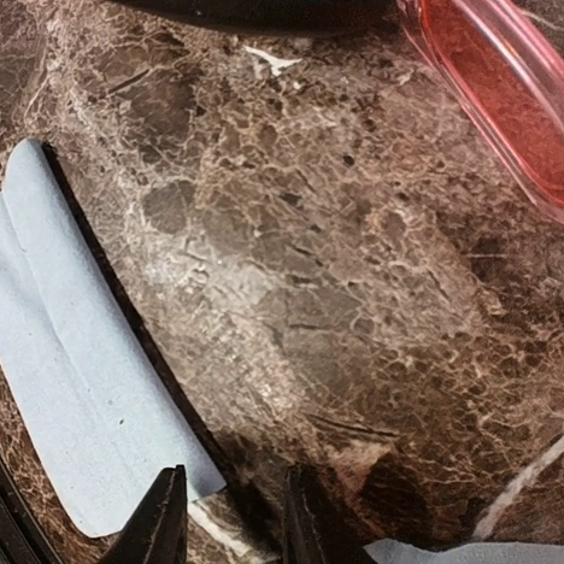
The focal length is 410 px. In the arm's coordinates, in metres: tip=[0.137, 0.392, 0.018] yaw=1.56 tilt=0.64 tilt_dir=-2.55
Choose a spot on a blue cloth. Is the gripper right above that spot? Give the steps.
Blue cloth: pixel (64, 382)
Going straight down, the gripper lands at: (248, 473)
Error right in the image ≈ -0.065 m
Error up in the image ≈ 0.019 m
Image right, in the arm's axes = (cos(yaw), sin(yaw)) = (cos(1.56), sin(1.56)) = (0.011, 1.000)
Image up, in the arm's axes = (-sin(yaw), cos(yaw)) = (-1.000, 0.011)
Move = error right × image right + error up × image up = -0.065 × (0.011, 1.000) + 0.019 × (-1.000, 0.011) = (-0.020, -0.065) m
Goal = tip + move = (0.137, 0.392) + (-0.020, -0.065) = (0.117, 0.327) m
Distance to move = √((-0.020)² + (-0.065)²) = 0.068 m
Lined up (within 0.02 m)? 0.068 ≥ 0.02, so no
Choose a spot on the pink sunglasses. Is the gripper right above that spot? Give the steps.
Pink sunglasses: pixel (518, 98)
Going straight down, the gripper lands at: (248, 473)
Error right in the image ≈ 0.073 m
Error up in the image ≈ 0.094 m
Image right, in the arm's axes = (cos(yaw), sin(yaw)) = (cos(1.56), sin(1.56)) = (0.011, 1.000)
Image up, in the arm's axes = (-sin(yaw), cos(yaw)) = (-1.000, 0.011)
Move = error right × image right + error up × image up = 0.073 × (0.011, 1.000) + 0.094 × (-1.000, 0.011) = (-0.093, 0.074) m
Goal = tip + move = (0.137, 0.392) + (-0.093, 0.074) = (0.044, 0.466) m
Distance to move = √((-0.093)² + 0.074²) = 0.119 m
Lined up (within 0.02 m)? 0.119 ≥ 0.02, so no
